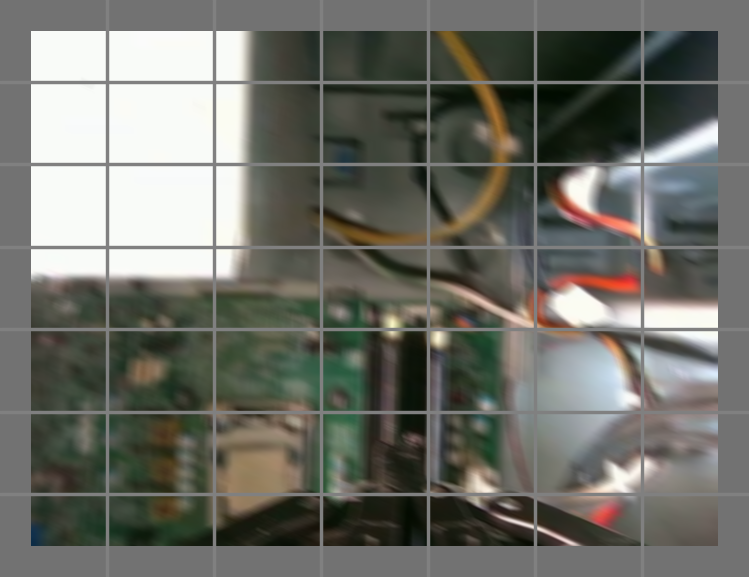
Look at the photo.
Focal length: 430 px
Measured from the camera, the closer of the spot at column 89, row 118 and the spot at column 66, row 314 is the spot at column 89, row 118.
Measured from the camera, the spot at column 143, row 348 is 20.4 cm away.
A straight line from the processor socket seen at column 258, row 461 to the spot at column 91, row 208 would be 16.8 cm long.
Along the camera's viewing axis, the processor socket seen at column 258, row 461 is 20.5 cm out.
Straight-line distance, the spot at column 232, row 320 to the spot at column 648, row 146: 18.5 cm.
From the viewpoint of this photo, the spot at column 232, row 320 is 20.9 cm away.
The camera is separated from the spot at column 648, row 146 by 13.6 cm.
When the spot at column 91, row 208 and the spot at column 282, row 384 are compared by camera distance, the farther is the spot at column 282, row 384.
